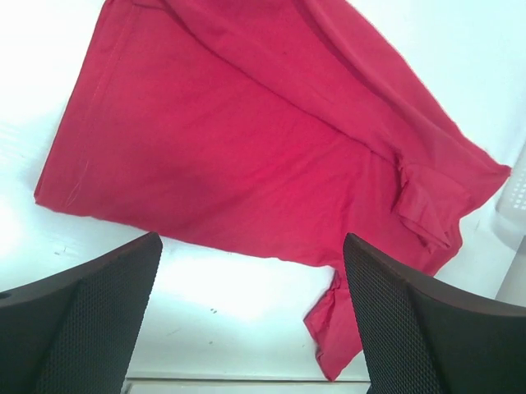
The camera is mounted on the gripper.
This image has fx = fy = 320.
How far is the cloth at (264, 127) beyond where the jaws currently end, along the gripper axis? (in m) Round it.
approximately 0.18 metres
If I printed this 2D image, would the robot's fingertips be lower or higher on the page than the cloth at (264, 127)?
lower
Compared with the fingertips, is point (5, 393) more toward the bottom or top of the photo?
bottom
